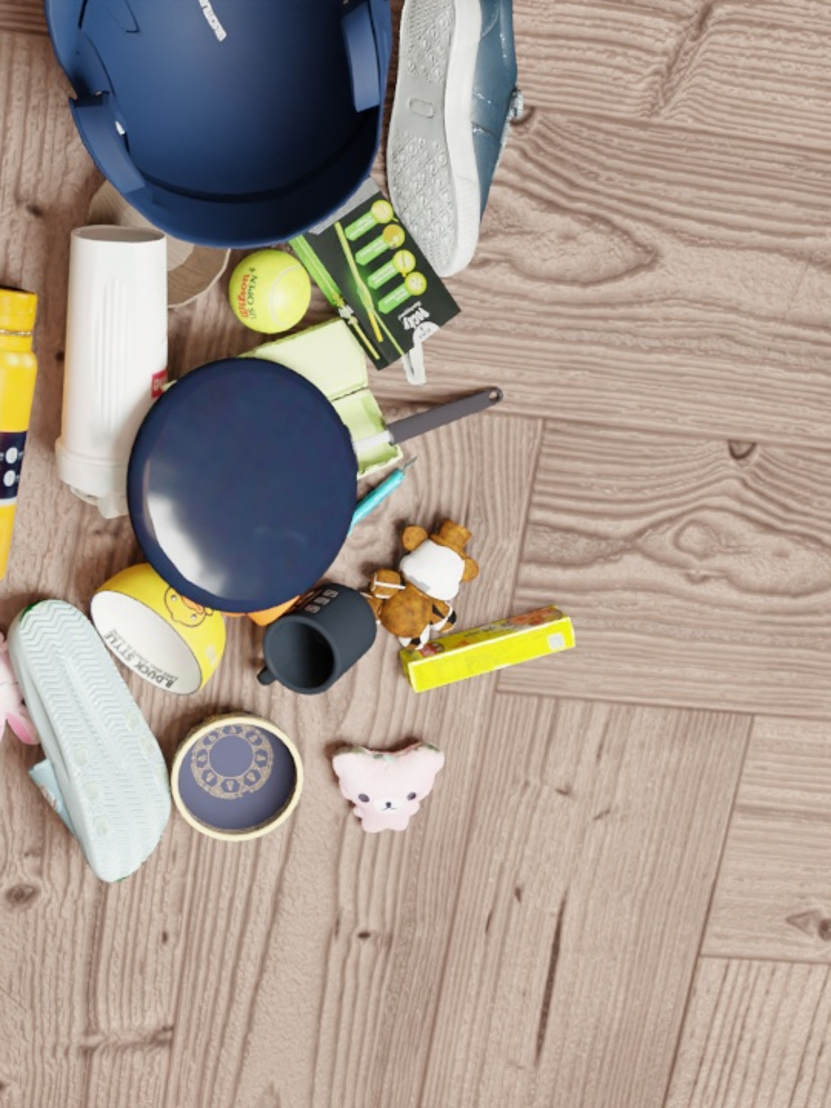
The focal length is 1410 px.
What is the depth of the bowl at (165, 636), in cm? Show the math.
Edge pixels: (98, 589), (216, 669)
Physical span ≈ 11.9 cm
Span in the image = sqrt((216 - 98)^2 + (669 - 589)^2) = 143 px
Depth = focal length * physical span / span in the image = 1410 * 11.9 / 143 = 117.3 cm
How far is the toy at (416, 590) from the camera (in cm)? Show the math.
Edge pixels: (463, 526), (390, 633)
Physical span ≈ 11.1 cm
Span in the image = sqrt((463 - 390)^2 + (633 - 526)^2) = 130 px
Depth = focal length * physical span / span in the image = 1410 * 11.1 / 130 = 120.4 cm
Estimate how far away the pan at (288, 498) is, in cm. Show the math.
Edge pixels: (137, 540), (501, 391)
Physical span ≈ 31.4 cm
Span in the image = sqrt((501 - 137)^2 + (540 - 391)^2) = 393 px
Depth = focal length * physical span / span in the image = 1410 * 31.4 / 393 = 112.7 cm
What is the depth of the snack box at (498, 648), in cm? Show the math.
Edge pixels: (403, 673), (572, 623)
Physical span ≈ 15.5 cm
Span in the image = sqrt((572 - 403)^2 + (673 - 623)^2) = 176 px
Depth = focal length * physical span / span in the image = 1410 * 15.5 / 176 = 124.2 cm
